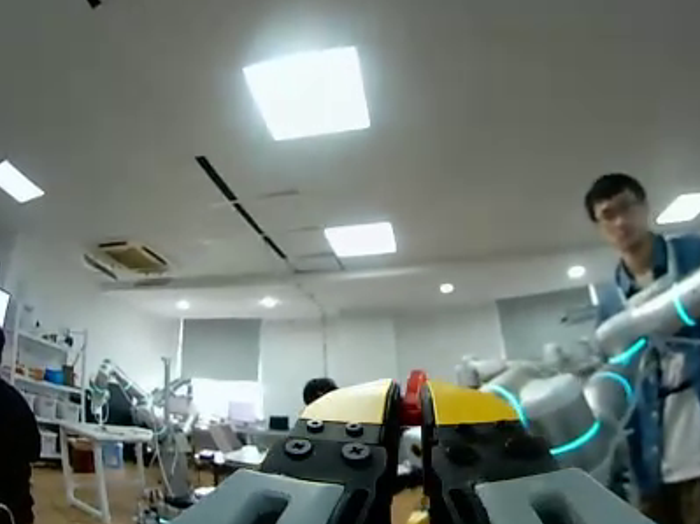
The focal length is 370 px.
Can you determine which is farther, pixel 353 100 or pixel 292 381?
pixel 292 381

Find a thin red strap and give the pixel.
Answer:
(413,389)

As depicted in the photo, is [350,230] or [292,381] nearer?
[350,230]

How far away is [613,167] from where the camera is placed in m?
2.389

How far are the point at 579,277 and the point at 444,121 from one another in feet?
13.061

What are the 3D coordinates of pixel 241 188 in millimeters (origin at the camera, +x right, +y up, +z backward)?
(-819, 524, -2646)

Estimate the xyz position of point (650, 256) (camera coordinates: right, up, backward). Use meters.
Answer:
(0.795, -0.007, -0.761)

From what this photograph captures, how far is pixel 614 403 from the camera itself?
48.3cm

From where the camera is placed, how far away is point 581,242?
151.59 inches

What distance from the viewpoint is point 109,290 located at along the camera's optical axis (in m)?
4.515

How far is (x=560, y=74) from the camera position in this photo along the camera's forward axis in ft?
5.255

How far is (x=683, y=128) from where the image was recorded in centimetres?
183.9

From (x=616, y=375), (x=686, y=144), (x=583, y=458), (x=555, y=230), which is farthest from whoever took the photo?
(x=555, y=230)

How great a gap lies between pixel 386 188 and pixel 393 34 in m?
1.338

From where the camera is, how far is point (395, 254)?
3.886 meters

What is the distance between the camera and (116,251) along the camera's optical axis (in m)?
3.574

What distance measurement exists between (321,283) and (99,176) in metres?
2.722

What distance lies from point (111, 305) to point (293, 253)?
329.2 cm
